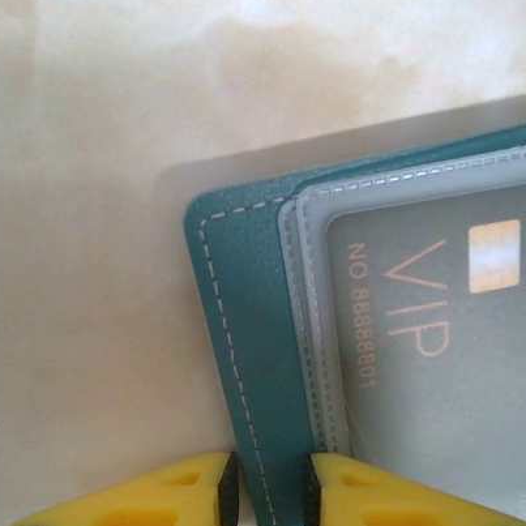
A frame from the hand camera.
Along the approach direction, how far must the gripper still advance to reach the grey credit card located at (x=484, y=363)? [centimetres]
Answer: 0.5 centimeters
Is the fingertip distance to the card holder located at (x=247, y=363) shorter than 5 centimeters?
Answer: yes
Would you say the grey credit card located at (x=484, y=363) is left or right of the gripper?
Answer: right
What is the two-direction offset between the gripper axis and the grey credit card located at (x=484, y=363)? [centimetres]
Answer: 3.7 centimeters to the right / 2.1 centimeters up
